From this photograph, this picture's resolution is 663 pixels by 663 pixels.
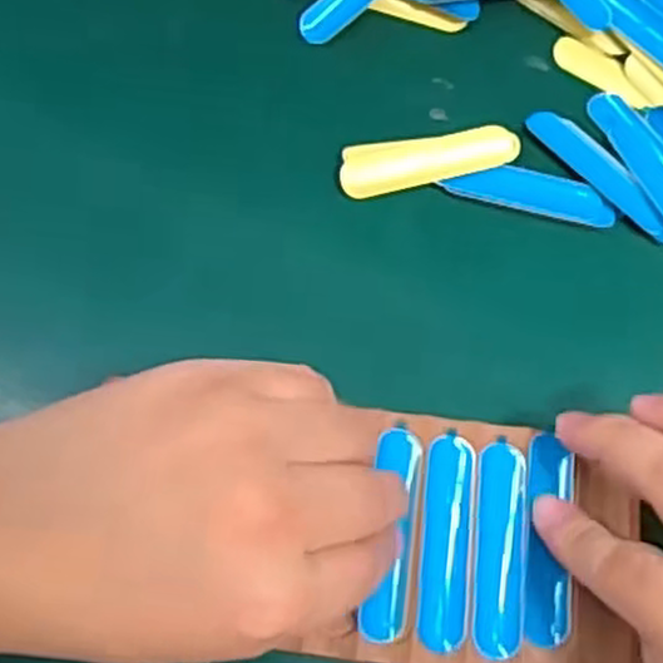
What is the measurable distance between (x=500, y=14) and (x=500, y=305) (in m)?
0.121

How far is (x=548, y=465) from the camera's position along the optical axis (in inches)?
11.38

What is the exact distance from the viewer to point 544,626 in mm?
273

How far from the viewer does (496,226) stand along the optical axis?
13.02 inches

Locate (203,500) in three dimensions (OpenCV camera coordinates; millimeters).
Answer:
(-28, 36, 198)

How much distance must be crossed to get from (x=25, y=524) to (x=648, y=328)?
0.221 meters

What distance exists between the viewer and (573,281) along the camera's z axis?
32.7 cm

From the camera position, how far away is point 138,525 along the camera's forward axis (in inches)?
7.69

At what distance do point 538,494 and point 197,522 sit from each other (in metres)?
0.128

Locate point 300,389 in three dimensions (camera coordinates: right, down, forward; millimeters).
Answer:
(-8, 15, 238)

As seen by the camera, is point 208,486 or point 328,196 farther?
point 328,196

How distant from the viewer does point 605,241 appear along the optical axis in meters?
0.331

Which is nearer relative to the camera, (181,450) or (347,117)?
(181,450)

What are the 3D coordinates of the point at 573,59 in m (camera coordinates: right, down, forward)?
(0.093, -0.105, 0.356)

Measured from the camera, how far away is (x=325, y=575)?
218 mm

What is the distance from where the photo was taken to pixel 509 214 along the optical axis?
332 mm

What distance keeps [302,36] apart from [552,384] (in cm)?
16.1

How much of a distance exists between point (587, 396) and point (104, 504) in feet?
0.593

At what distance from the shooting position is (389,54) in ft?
1.157

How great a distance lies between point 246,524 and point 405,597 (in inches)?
3.68

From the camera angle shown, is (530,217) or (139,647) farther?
(530,217)
